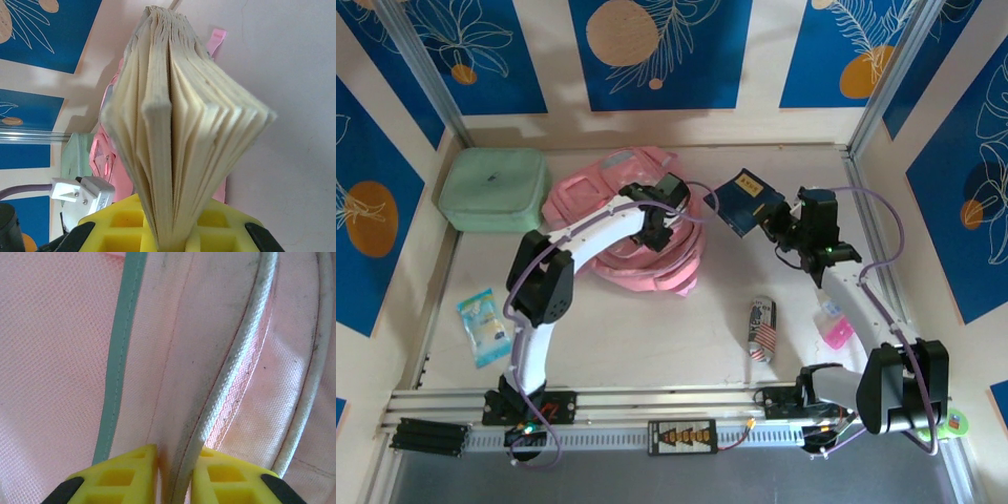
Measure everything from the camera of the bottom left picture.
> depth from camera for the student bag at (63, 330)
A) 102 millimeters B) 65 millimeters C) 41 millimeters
A
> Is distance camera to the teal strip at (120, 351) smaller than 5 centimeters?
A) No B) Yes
A
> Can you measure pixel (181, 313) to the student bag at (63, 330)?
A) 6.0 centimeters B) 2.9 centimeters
A
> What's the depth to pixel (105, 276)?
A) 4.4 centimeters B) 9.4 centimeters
B
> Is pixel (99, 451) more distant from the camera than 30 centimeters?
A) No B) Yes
A
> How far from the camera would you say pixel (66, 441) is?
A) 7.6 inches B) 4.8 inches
B
